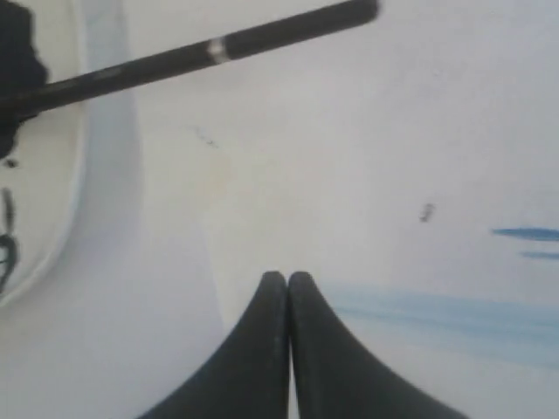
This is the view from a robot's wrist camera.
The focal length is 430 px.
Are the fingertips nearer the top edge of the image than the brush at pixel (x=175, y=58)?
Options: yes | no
no
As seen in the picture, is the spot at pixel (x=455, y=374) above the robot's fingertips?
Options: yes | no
no
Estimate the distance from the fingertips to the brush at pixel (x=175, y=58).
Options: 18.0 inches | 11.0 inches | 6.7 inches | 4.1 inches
4.1 inches
